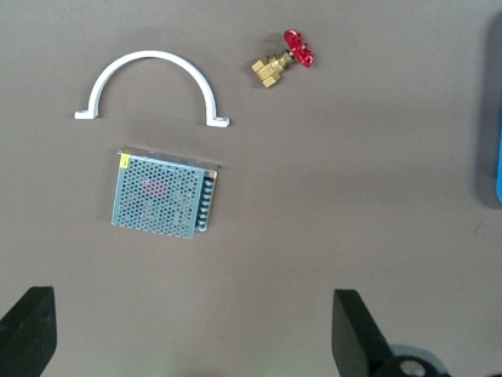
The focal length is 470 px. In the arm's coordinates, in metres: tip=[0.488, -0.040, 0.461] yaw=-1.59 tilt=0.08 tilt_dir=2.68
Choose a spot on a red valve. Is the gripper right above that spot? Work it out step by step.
Red valve: pixel (298, 47)
Where the gripper would land: (228, 127)
Error right in the picture ≈ 0.088 m
Error up in the picture ≈ 0.100 m
Picture right, in the arm's axes = (cos(yaw), sin(yaw)) = (cos(-1.59), sin(-1.59)) = (-0.019, -1.000)
Picture up, in the arm's axes = (-sin(yaw), cos(yaw)) = (1.000, -0.019)
Move = error right × picture right + error up × picture up = 0.088 × (-0.019, -1.000) + 0.100 × (1.000, -0.019) = (0.098, -0.090) m
Goal = tip + move = (0.488, -0.040) + (0.098, -0.090) = (0.586, -0.130) m
Length of the move = √(0.098² + (-0.090)²) = 0.133 m
Lined up (within 0.02 m)? 0.133 ≥ 0.02, so no
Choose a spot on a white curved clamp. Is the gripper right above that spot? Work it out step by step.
White curved clamp: pixel (215, 120)
Where the gripper would land: (228, 127)
Error right in the picture ≈ -0.015 m
Error up in the picture ≈ 0.012 m
Picture right, in the arm's axes = (cos(yaw), sin(yaw)) = (cos(-1.59), sin(-1.59)) = (-0.019, -1.000)
Picture up, in the arm's axes = (-sin(yaw), cos(yaw)) = (1.000, -0.019)
Move = error right × picture right + error up × picture up = -0.015 × (-0.019, -1.000) + 0.012 × (1.000, -0.019) = (0.012, 0.015) m
Goal = tip + move = (0.488, -0.040) + (0.012, 0.015) = (0.500, -0.025) m
Length of the move = √(0.012² + 0.015²) = 0.019 m
Lined up (within 0.02 m)? 0.019 < 0.02, so yes
